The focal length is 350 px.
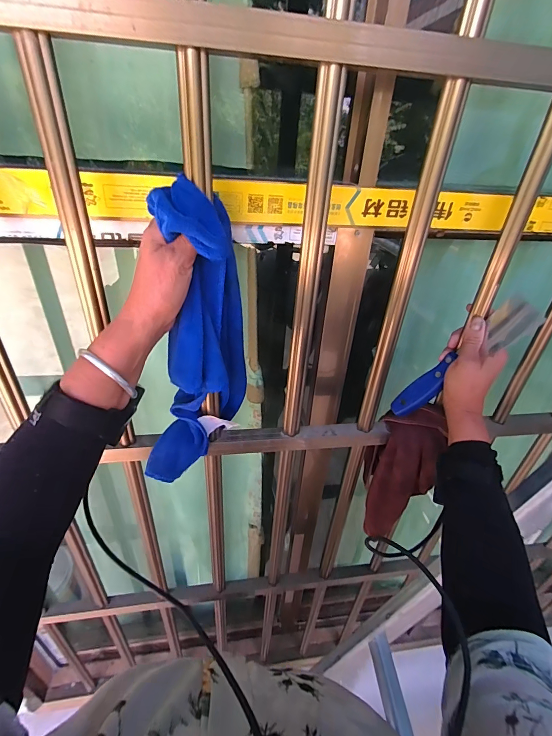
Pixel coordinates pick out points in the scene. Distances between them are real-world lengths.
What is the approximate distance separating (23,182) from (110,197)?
0.079 metres

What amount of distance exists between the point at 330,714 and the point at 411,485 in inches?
13.04

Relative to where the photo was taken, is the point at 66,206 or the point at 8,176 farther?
the point at 8,176

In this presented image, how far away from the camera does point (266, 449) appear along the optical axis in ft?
1.647

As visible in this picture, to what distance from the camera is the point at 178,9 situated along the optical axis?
0.826 ft

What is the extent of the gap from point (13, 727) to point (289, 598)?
1008mm

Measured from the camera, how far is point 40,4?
0.781ft

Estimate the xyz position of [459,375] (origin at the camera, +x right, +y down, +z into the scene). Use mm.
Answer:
(228, 10, 431)

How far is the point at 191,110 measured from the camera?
28.6cm

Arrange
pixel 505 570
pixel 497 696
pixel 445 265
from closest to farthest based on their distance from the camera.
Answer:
pixel 497 696
pixel 505 570
pixel 445 265

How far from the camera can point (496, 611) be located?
33.3 centimetres

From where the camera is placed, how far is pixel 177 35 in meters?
0.261

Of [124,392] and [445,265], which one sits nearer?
[124,392]

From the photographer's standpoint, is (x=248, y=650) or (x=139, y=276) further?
(x=248, y=650)

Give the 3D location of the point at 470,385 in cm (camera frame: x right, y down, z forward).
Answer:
(23.7, 2.1, 42.3)

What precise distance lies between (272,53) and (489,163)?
0.413 m

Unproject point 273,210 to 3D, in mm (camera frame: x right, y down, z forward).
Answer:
(-3, -179, 395)

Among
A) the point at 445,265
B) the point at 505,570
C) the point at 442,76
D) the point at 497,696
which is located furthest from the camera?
the point at 445,265

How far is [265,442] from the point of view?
0.496m

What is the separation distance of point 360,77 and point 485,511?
0.478 meters

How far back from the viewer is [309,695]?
0.288 meters

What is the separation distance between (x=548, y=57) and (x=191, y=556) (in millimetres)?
1067

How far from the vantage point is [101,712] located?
23.6cm
